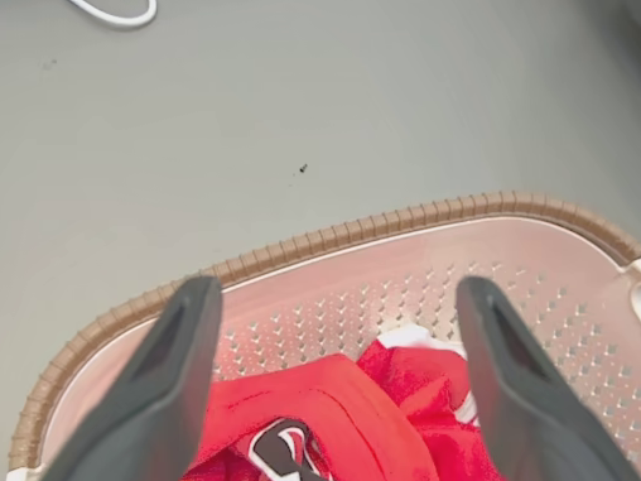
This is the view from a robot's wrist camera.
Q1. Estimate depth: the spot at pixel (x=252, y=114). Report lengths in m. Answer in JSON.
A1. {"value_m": 0.524}

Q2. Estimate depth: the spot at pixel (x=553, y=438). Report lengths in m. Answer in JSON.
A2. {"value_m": 0.064}

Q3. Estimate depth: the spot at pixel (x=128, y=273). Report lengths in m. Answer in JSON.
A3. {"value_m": 0.454}

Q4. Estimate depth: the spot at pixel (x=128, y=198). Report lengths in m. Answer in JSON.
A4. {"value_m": 0.485}

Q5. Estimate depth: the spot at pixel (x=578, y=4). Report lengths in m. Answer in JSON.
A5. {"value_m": 0.589}

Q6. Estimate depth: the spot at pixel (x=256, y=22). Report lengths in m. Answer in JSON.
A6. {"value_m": 0.579}

